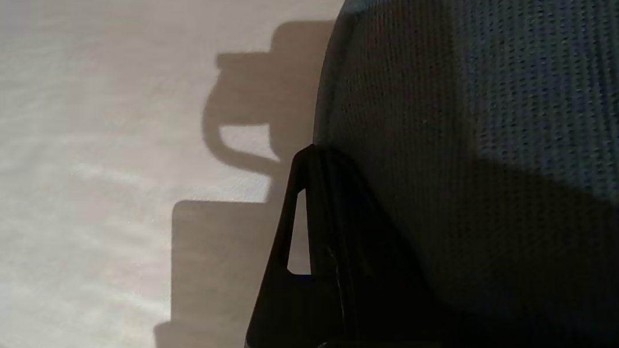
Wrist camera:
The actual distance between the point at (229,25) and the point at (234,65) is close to 0.011 metres.
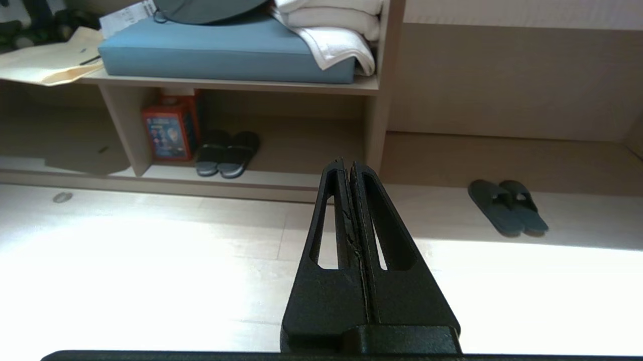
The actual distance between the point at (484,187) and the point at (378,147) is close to 0.469 metres.
